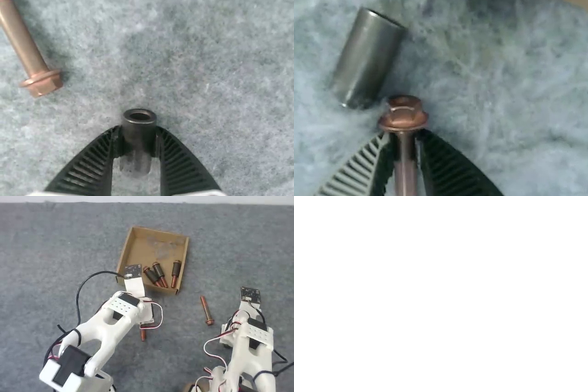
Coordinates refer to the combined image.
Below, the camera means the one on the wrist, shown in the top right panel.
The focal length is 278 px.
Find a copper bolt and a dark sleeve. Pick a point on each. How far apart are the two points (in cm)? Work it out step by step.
Copper bolt: at (404, 164), depth ≈ 11.5 cm
Dark sleeve: at (367, 58), depth ≈ 9.6 cm
Offset in the image plane ≈ 4.2 cm
Depth offset = 11.5 - 9.6 = 1.9 cm
Total distance = sqrt(offset in the image plane^2 + depth offset^2) = sqrt(4.2^2 + 1.9^2) = 4.6 cm
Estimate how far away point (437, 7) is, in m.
0.103
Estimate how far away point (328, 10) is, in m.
0.101
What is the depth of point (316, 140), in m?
0.117
